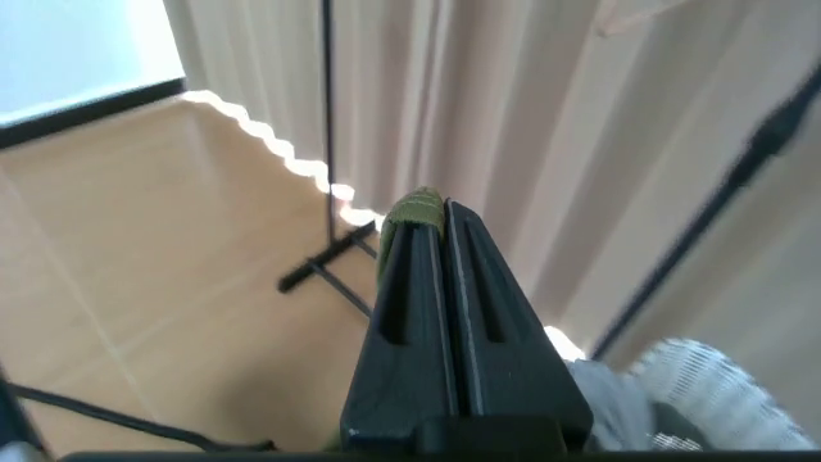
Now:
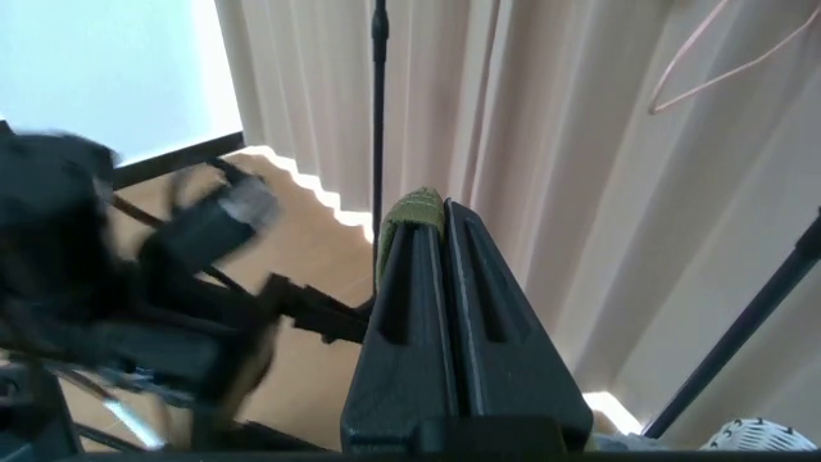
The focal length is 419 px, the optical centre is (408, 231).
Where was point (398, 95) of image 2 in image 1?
[347, 32]
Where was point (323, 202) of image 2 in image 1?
[274, 150]
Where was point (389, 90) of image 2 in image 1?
[337, 26]
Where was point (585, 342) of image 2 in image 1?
[537, 277]
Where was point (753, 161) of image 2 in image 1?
[692, 95]
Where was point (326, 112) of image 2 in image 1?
[271, 52]
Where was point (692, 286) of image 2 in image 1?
[633, 220]
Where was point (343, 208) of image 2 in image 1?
[295, 157]
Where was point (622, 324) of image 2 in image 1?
[570, 259]
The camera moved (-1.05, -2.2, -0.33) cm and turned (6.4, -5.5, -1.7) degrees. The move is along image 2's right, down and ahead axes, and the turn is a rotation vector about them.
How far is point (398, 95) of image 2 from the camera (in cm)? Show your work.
Match in image 1: (347, 32)
Lens distortion: small
Corrected for the turn = (347, 32) rotated by (-6.4, 5.5, 1.7) degrees = (394, 87)
Parallax in y = 87 - 95 = -8 px, too small to triangulate
Estimated depth ≈ 105.7 cm
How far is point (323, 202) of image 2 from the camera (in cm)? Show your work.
Match in image 1: (274, 150)
Lens distortion: small
Corrected for the turn = (274, 150) rotated by (-6.4, 5.5, 1.7) degrees = (321, 196)
Parallax in y = 196 - 202 = -6 px, too small to triangulate
Estimated depth ≈ 161.7 cm
